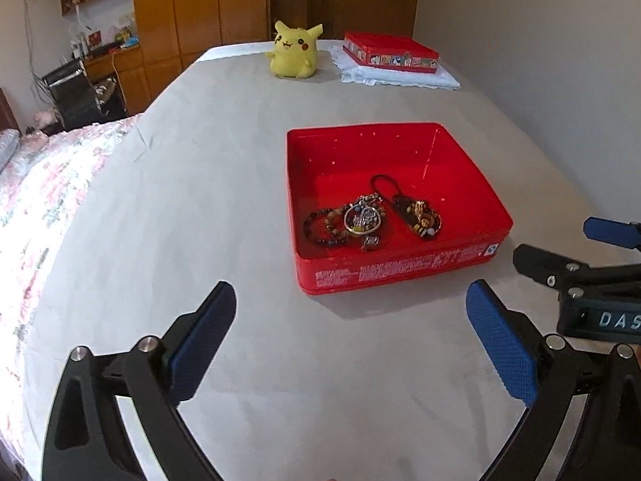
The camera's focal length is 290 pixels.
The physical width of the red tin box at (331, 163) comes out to 27 centimeters.
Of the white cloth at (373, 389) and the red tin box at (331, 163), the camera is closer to the white cloth.
